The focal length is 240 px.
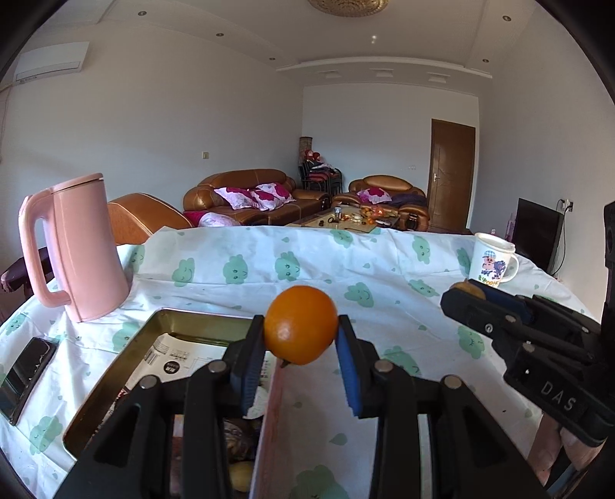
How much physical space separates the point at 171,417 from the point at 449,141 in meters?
4.855

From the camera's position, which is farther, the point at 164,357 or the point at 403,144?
the point at 403,144

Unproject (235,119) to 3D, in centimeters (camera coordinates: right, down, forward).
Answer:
(-93.7, -206.7, 283.8)

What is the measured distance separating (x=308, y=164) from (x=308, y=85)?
1.889 meters

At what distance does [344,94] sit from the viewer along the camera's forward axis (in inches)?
148.04

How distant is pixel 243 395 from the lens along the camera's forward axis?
0.069 meters

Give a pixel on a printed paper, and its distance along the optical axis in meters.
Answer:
(173,352), 0.225 meters

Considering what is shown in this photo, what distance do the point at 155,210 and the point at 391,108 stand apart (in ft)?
14.299

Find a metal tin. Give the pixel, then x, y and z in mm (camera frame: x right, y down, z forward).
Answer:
[115,368], at (-169, 96, 147)

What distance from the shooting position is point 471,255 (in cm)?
45.2

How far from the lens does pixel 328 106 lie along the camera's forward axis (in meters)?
3.995

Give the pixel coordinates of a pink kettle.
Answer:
[80,250]

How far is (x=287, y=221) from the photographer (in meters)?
2.732

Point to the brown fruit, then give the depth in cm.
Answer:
[466,288], 12.1 cm

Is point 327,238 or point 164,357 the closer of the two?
point 164,357

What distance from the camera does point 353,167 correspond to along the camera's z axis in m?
4.248

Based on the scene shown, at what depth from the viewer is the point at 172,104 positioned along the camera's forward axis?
1.925m

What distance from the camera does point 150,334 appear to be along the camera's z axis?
0.213 meters

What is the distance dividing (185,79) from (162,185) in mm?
1377

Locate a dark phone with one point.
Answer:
(27, 372)

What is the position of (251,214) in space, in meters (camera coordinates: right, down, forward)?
(-0.499, -0.485, 2.295)

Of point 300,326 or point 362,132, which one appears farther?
point 362,132
